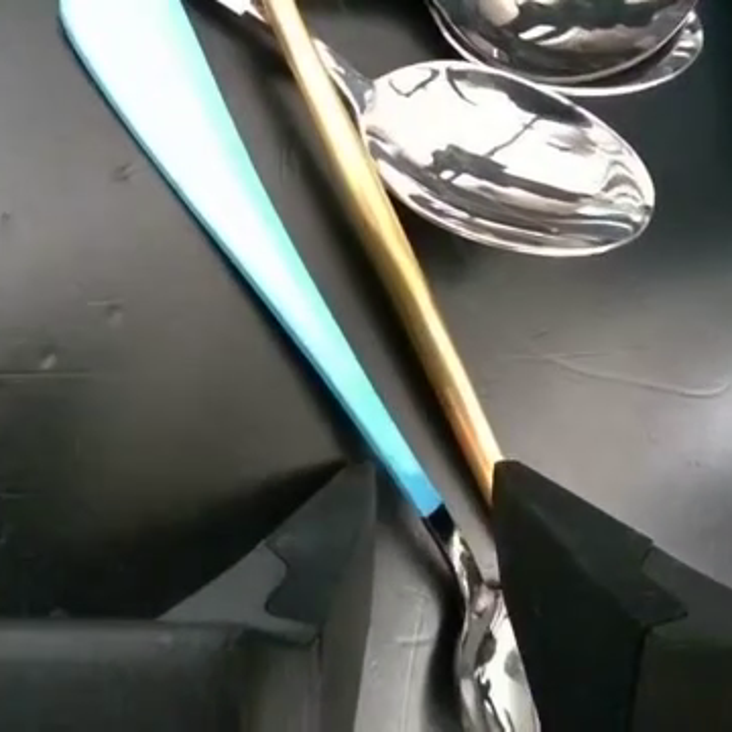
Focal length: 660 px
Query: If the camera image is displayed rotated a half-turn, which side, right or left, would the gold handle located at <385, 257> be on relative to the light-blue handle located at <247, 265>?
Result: left
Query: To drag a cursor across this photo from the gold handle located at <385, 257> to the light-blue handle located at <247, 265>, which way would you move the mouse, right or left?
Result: left
